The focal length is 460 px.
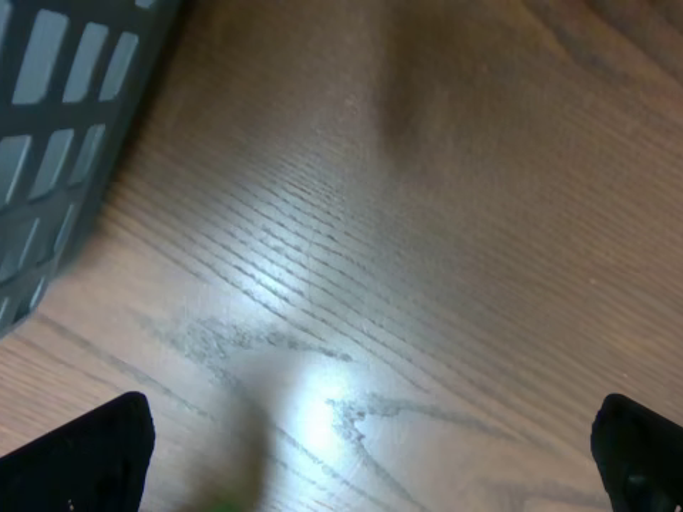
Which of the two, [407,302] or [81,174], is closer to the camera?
[81,174]

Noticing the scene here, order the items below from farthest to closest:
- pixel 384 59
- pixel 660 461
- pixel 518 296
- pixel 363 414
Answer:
pixel 363 414
pixel 518 296
pixel 384 59
pixel 660 461

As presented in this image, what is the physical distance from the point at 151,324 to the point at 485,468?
0.209 metres

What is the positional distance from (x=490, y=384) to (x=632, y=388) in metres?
0.078

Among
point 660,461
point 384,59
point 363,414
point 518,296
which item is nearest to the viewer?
point 660,461

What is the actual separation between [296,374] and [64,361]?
13.4 centimetres

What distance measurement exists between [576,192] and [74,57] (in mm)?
209

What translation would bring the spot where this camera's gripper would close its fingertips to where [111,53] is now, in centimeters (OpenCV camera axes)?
(-8.2, -10.2, 6.4)

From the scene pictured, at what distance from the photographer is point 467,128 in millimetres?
214

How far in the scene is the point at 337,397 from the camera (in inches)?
10.32

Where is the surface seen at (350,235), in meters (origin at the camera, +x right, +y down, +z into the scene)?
(0.005, -0.010, 0.235)

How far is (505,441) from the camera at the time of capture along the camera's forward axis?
0.259 metres

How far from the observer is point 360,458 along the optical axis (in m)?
0.273

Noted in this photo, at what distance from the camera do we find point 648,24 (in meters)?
0.194

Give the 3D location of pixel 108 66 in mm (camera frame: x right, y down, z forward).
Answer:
(-79, -65, 161)

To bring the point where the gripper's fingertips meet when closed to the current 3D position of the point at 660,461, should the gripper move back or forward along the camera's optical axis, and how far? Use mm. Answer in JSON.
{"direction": "back", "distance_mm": 24}

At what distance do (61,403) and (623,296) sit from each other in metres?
0.322

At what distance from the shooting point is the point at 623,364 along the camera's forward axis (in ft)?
0.784

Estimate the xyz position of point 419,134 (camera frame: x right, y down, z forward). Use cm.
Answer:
(3.7, -5.8, 21.7)

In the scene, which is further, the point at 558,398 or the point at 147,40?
the point at 558,398

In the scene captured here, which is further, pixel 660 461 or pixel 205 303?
pixel 205 303

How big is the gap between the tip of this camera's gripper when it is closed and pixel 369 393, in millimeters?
170

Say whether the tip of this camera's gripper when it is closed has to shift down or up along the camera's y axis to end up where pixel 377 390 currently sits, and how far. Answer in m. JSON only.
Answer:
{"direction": "down", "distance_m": 0.041}

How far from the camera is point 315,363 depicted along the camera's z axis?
0.844 ft

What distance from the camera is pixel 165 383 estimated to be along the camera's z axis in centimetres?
27.1

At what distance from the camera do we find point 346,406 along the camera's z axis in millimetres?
263

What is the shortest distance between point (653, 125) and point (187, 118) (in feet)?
0.723
